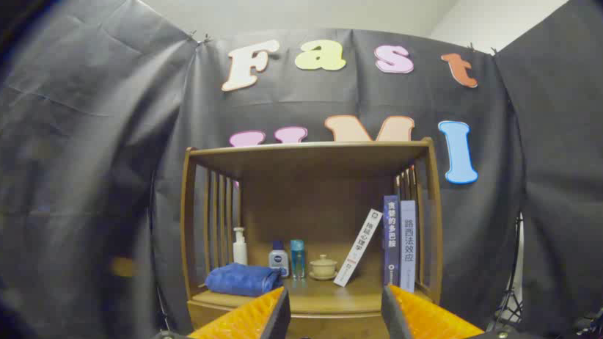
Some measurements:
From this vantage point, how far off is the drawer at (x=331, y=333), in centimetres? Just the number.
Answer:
36.2
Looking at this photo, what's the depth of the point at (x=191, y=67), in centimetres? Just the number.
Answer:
110.1
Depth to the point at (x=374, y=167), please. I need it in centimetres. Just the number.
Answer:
65.1
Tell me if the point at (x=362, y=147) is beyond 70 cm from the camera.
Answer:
No.
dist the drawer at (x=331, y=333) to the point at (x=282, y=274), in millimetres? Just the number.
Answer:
329
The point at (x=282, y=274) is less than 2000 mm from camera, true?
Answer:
Yes.
